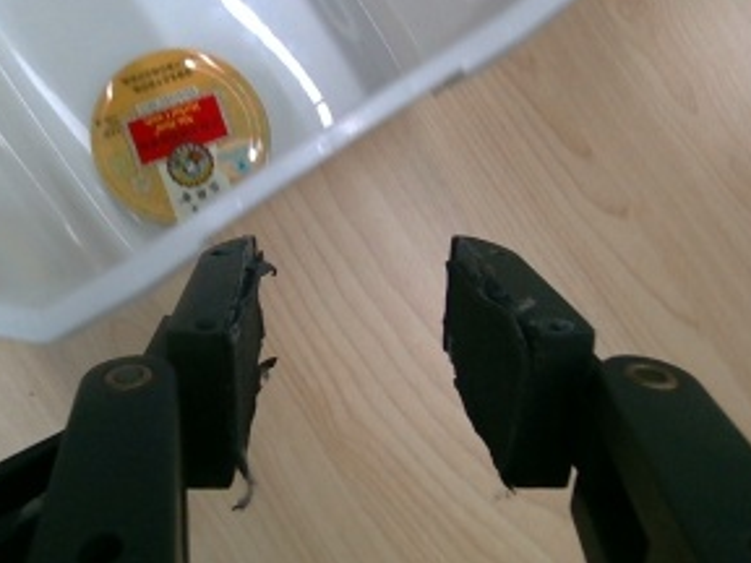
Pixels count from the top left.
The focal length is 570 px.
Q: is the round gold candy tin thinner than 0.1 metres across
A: yes
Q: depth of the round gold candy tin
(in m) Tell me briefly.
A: Close to 0.235 metres.
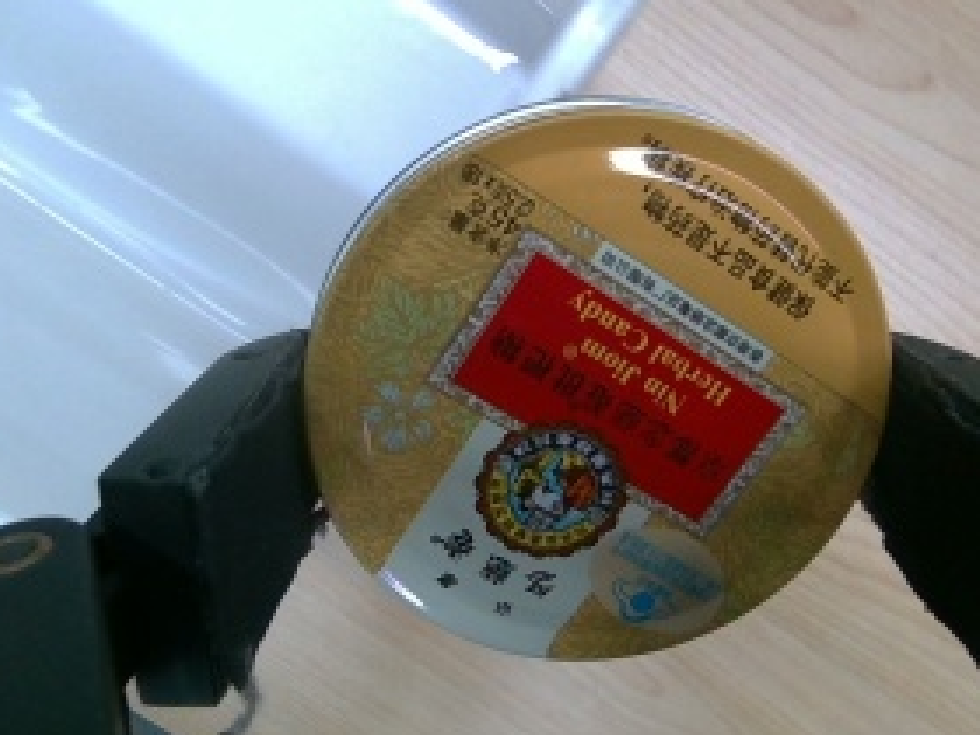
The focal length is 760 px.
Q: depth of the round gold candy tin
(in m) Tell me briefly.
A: Close to 0.076 metres.
